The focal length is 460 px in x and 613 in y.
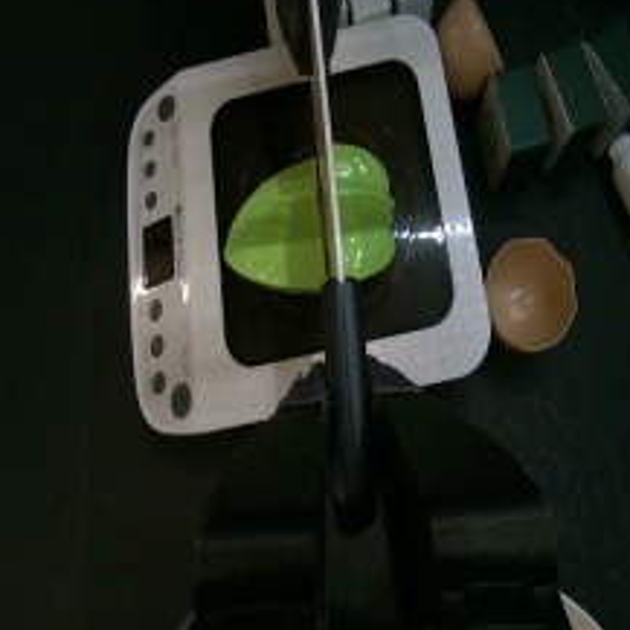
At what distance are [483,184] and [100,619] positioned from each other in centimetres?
27.6

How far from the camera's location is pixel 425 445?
8.9cm

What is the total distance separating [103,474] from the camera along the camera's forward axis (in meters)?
0.255

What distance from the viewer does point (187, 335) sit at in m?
0.233

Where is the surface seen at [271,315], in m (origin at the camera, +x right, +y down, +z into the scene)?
(-0.022, 0.000, 0.228)

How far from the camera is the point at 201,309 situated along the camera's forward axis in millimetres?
234

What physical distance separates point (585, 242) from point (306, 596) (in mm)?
242

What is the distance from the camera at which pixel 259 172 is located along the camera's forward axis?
24.7 centimetres

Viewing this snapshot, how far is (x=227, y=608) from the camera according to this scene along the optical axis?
70 mm

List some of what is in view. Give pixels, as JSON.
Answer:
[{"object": "like blade", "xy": [326, 135]}]

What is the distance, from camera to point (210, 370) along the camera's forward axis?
226mm

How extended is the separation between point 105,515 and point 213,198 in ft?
0.467

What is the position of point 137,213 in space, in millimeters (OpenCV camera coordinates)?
(-100, -43, 261)

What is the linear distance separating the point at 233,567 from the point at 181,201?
20.3 centimetres

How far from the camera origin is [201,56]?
1.011ft

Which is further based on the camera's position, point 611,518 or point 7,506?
point 7,506

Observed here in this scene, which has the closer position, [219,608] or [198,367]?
[219,608]

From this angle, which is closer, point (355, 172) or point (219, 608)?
point (219, 608)
